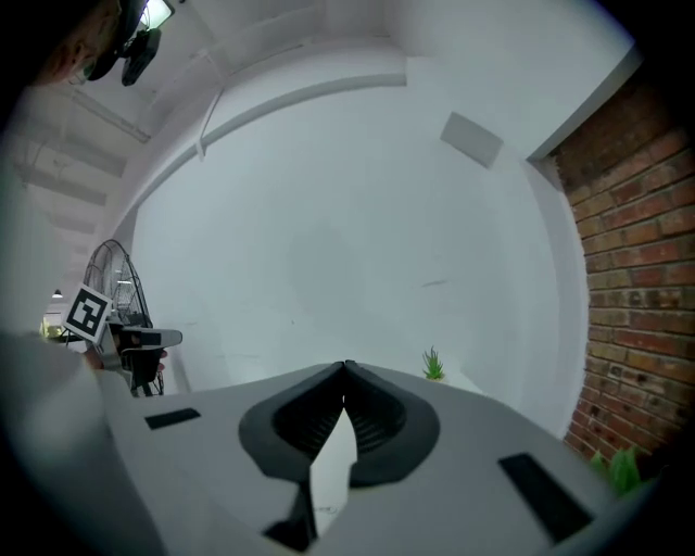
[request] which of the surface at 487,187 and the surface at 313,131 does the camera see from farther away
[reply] The surface at 313,131.
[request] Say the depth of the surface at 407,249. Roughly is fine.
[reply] 49 cm.
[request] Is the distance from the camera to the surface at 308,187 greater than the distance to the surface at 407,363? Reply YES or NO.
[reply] YES.
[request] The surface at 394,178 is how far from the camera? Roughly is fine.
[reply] 51 cm.
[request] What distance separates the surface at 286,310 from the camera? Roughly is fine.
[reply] 53 cm.
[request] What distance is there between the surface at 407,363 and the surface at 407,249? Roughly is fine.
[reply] 36 cm.
